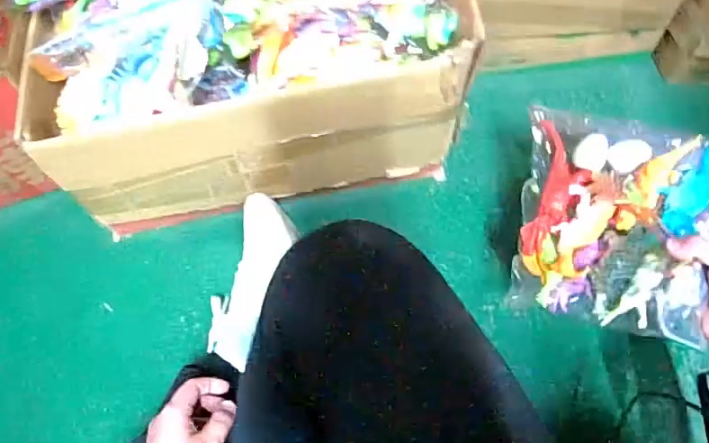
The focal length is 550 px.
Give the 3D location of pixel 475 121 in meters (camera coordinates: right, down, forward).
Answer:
(0.176, -0.152, 0.798)

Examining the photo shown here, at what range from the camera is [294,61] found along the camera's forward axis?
2.212 ft

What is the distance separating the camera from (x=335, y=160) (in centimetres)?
66.9

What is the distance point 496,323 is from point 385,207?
0.697 feet

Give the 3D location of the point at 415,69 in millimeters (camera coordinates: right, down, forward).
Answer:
(62, -158, 554)

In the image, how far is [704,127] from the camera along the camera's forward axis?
0.830 meters

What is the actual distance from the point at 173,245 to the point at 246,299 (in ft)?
0.571

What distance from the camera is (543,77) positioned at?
0.835 m

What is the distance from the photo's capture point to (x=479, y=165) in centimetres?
77.5

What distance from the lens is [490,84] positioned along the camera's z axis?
0.823 m

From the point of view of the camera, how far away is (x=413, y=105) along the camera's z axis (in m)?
0.587

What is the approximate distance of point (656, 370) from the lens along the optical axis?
25.55 inches

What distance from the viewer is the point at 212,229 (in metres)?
0.731

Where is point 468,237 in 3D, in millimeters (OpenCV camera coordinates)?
(154, 19, 743)
